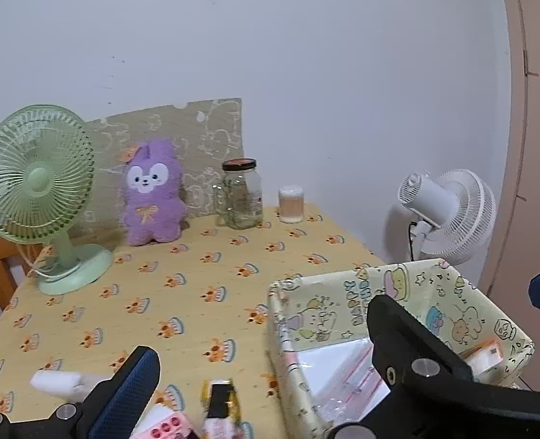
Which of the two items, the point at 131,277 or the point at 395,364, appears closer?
the point at 395,364

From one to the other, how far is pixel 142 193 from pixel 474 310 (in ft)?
1.942

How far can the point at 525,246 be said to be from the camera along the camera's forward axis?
87.0cm

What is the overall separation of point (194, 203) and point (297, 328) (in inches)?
20.19

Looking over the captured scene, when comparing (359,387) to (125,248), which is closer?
(359,387)

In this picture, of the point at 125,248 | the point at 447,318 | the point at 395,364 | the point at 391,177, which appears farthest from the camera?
the point at 391,177

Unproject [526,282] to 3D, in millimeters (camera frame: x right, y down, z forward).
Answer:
(1053, 210, 863)

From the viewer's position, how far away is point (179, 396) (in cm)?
25.3

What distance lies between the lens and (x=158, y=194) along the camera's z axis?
58.3cm

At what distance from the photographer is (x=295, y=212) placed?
0.663 metres

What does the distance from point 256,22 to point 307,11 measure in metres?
0.138

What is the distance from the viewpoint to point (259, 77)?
0.659 metres

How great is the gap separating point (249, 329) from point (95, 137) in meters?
0.560

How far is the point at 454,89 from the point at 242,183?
79.8 cm

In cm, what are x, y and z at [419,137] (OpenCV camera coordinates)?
(46.4, -27.4, 83.2)

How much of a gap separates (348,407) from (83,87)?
0.763 meters

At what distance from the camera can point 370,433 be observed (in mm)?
41

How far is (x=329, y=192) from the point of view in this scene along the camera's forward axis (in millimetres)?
813

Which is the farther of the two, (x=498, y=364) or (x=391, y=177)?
(x=391, y=177)

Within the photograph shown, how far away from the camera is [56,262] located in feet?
1.575

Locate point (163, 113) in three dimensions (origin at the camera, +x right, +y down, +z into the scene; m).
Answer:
(-0.243, -0.250, 0.627)

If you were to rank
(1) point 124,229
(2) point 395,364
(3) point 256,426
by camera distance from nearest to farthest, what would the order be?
(2) point 395,364 → (3) point 256,426 → (1) point 124,229

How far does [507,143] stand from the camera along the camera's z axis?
0.915m
